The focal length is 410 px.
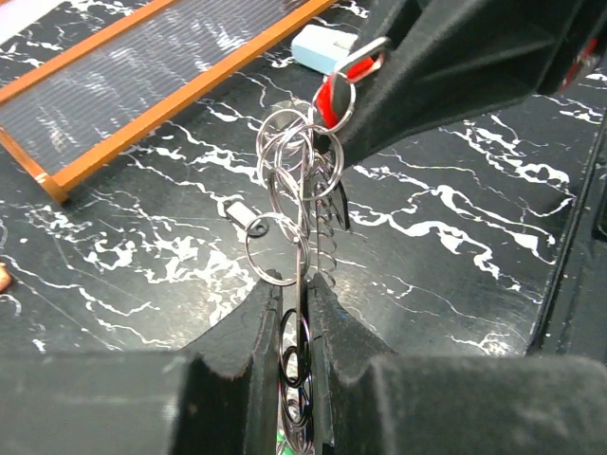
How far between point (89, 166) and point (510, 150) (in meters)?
0.398

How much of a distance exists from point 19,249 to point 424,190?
37.0 cm

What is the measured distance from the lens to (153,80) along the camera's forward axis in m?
0.472

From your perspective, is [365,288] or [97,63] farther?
[97,63]

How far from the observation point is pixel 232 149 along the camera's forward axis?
1.353ft

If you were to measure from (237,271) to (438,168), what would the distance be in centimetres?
20.7

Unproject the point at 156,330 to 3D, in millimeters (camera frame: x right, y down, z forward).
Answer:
(-114, 80, 317)

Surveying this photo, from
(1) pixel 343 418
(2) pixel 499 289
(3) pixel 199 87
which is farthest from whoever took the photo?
(3) pixel 199 87

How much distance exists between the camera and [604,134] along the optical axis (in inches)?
15.45

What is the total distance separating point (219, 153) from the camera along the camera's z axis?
0.410 metres

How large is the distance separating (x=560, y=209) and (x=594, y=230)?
3.0cm

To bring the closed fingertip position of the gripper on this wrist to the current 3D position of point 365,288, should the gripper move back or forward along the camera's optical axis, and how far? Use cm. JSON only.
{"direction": "forward", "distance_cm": 17.5}

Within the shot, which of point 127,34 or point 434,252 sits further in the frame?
point 127,34

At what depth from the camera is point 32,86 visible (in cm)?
45.7

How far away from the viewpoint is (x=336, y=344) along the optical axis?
8.2cm

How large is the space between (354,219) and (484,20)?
0.247 m

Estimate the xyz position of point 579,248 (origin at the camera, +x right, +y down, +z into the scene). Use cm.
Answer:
(22.5, 1.7, 33.3)

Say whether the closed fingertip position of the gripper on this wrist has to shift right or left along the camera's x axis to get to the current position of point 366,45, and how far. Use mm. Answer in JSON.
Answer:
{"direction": "right", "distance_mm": 22}

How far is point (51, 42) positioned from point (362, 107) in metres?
0.578

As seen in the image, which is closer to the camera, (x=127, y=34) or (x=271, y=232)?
(x=271, y=232)

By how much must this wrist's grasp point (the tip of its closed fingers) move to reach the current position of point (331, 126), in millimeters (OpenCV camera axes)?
(12, -52, -16)

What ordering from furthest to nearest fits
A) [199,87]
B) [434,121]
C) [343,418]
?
[199,87], [434,121], [343,418]

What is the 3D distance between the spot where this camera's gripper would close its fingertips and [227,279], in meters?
0.197

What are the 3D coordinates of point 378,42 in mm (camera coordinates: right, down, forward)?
(22, -55, 122)

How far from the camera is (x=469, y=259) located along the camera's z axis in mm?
333

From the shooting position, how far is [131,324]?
12.59 inches

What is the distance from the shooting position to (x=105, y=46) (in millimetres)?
498
